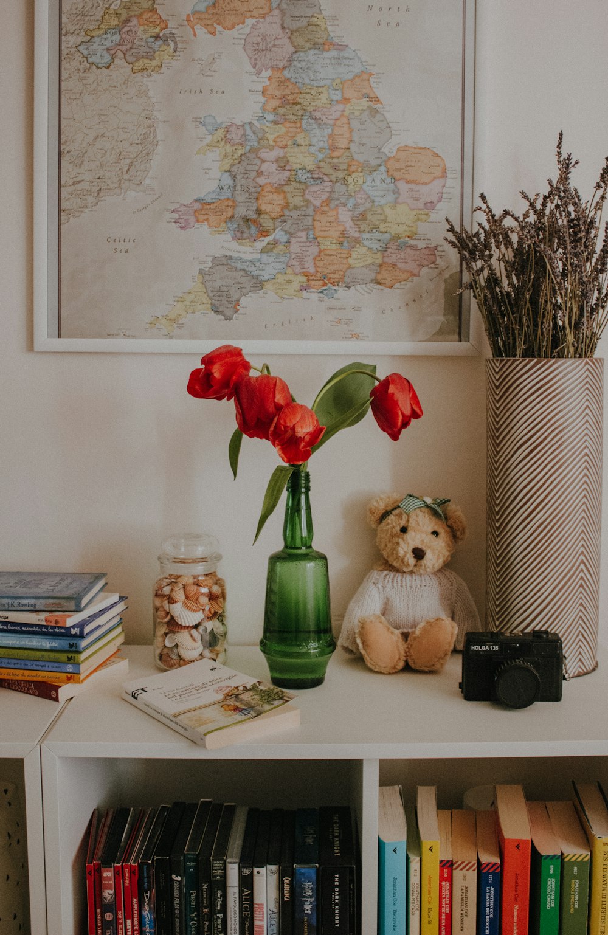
Depth of the glass jar with lid from the viewer, in m?
The glass jar with lid lies at roughly 1.32m from the camera.
Length of the straight line joining the glass jar with lid located at (x=189, y=602) and the green glass bottle vase located at (x=298, y=599), in m?
Measured in 3D, the distance from the glass jar with lid located at (x=189, y=602) to the green glass bottle vase located at (x=298, y=599) is 0.13m.
distance camera the black camera
(Unit: m)
Along the camera's viewing axis, the black camera is 1.25m out.
So how far away from us is pixel (x=205, y=599) in this picture, in m?
The estimated depth of pixel (x=205, y=599) from the camera is 1.33m.
I'd like the distance from the camera to the striped cylindrical vase located at (x=545, y=501). (Unit: m)
The z-distance from the camera to the striped cylindrical vase located at (x=545, y=501) is 1.32m.
I want to know how far the green glass bottle vase located at (x=298, y=599) is from the camera. (Unit: m)
The distance from the camera to the green glass bottle vase located at (x=298, y=599) is 1.30m.
camera to the teddy bear distance pls
(Unit: m)
The range from the camera to the teddy bear is 1.40m.
